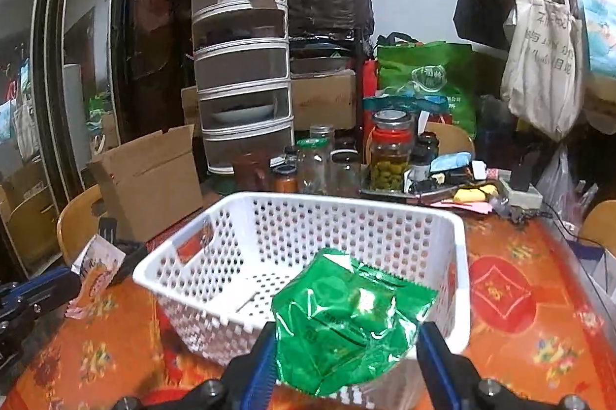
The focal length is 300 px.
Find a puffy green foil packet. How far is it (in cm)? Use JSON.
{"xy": [348, 319], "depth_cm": 11.3}
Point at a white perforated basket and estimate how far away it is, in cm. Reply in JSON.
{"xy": [214, 279], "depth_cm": 37.2}
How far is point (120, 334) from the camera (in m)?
0.324
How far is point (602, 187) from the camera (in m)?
0.696
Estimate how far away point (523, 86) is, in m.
0.633
